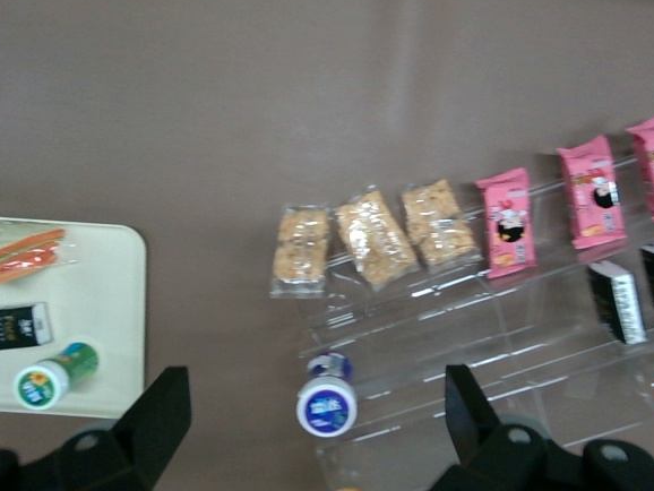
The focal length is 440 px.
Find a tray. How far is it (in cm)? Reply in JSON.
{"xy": [93, 295], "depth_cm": 58.2}
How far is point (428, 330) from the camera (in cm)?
58.1
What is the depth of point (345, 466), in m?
0.601
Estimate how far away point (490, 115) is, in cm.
55.7
